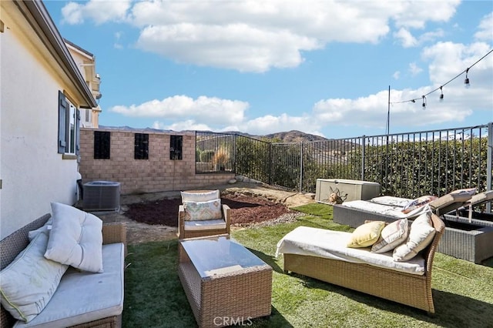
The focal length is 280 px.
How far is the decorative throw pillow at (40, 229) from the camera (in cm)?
251.5
